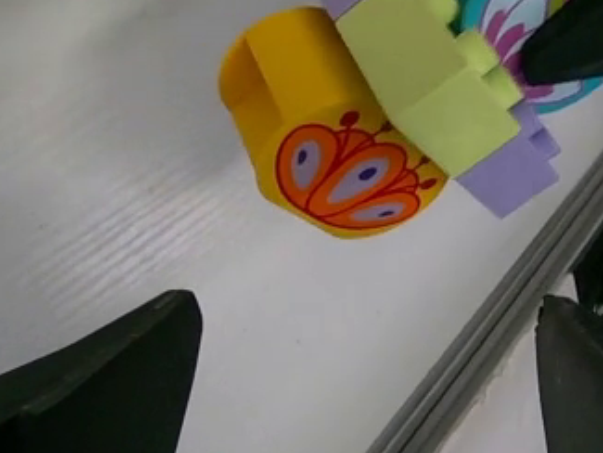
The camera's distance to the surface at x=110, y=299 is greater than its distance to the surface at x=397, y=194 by 0.09 meters.
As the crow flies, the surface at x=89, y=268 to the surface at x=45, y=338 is 0.03 meters.
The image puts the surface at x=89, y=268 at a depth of 0.27 meters.
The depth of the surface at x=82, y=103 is 0.26 meters.
